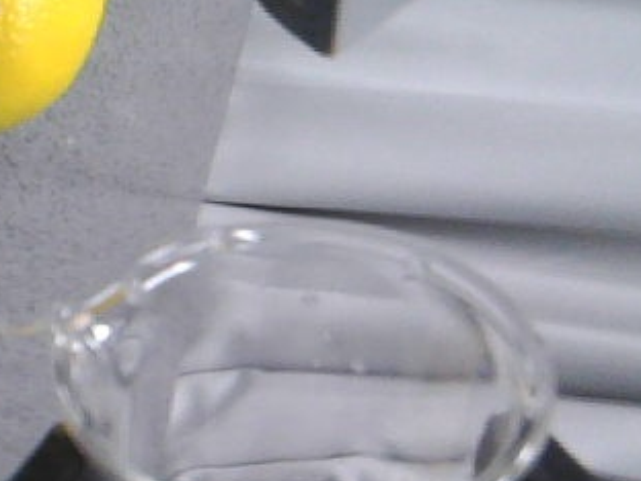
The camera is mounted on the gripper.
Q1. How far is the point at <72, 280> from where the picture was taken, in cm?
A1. about 49.4 centimeters

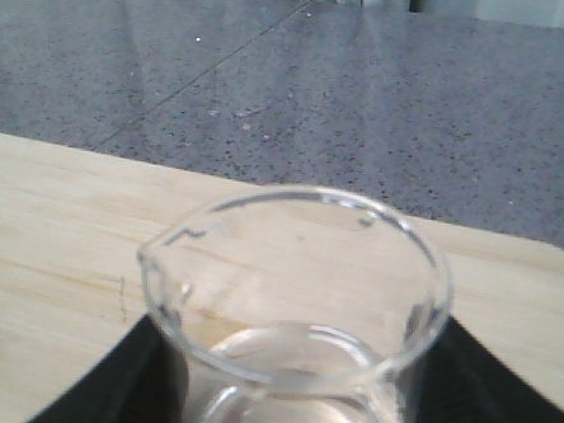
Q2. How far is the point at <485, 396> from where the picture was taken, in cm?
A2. about 8.4 centimeters

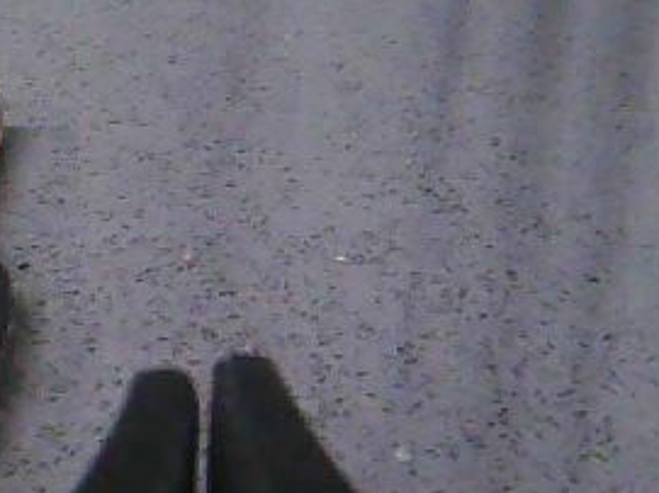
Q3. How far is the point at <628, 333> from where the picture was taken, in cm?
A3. about 30.0 centimeters

